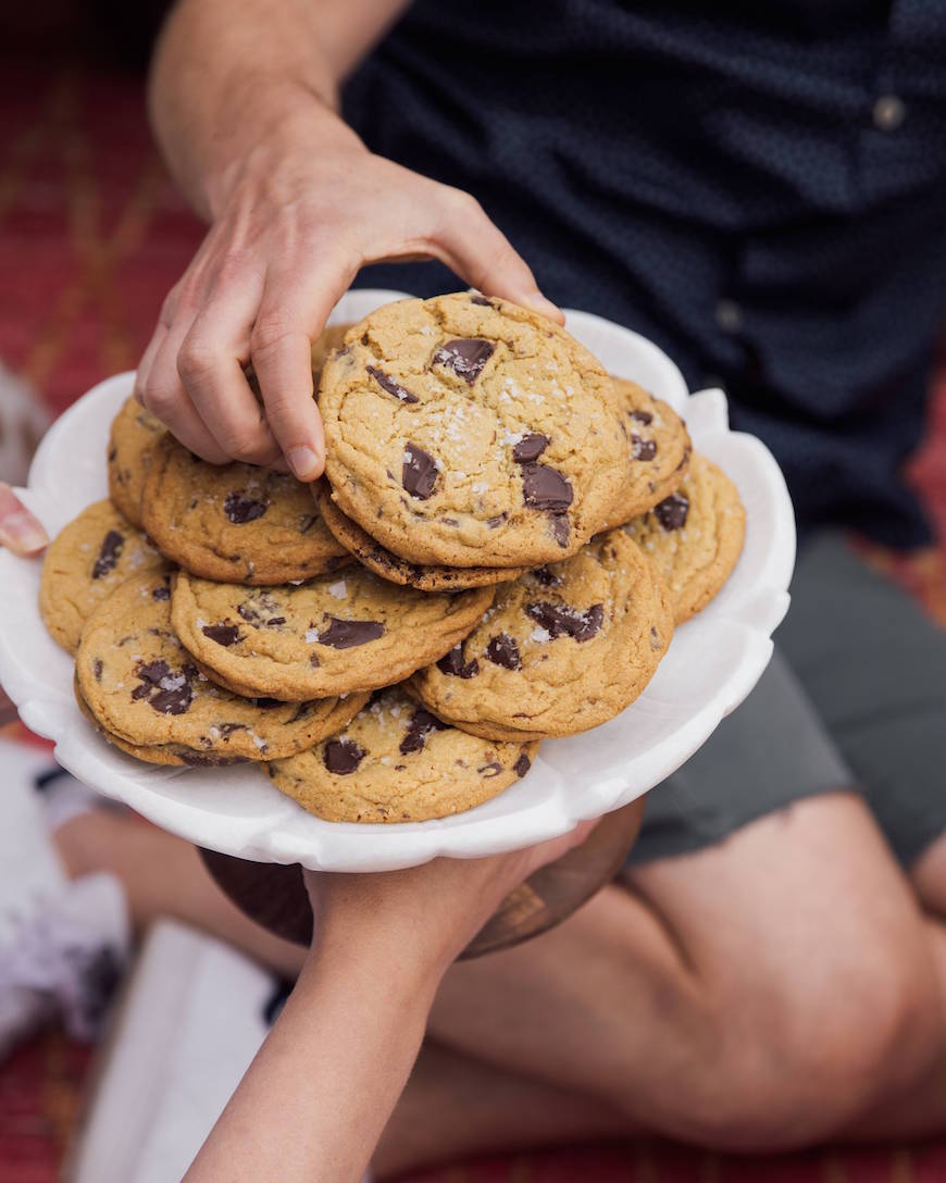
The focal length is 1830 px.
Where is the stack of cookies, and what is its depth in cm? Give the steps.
Position in the image: (395, 568)
Edge pixels: (78, 662), (721, 473)
Size in the image = √((721 - 78)² + (662 - 473)²) = 670 px
Physical size ≈ 19.5 cm
Depth = focal length · physical size / size in the image = 1830 · 19.5 / 670 = 53.3 cm
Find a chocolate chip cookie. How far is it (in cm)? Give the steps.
Position in the image: (319, 632)
Edge pixels: (178, 634), (472, 627)
Size in the image = √((472 - 178)² + (634 - 627)²) = 294 px
Physical size ≈ 8.4 cm
Depth = focal length · physical size / size in the image = 1830 · 8.4 / 294 = 52.3 cm
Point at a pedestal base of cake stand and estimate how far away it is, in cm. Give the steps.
Position in the image: (505, 923)
Edge pixels: (235, 901), (619, 870)
Size in the image = √((619 - 235)² + (901 - 870)²) = 385 px
Physical size ≈ 13.1 cm
Depth = focal length · physical size / size in the image = 1830 · 13.1 / 385 = 62.3 cm
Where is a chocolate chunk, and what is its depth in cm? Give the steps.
Position in the image: (567, 619)
Edge pixels: (525, 610), (600, 623)
Size in the image = √((600 - 525)² + (623 - 610)²) = 76 px
Physical size ≈ 2.3 cm
Depth = focal length · physical size / size in the image = 1830 · 2.3 / 76 = 55.4 cm
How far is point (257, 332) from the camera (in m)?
0.531
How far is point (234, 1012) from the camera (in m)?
0.781
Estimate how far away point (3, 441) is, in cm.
89.0
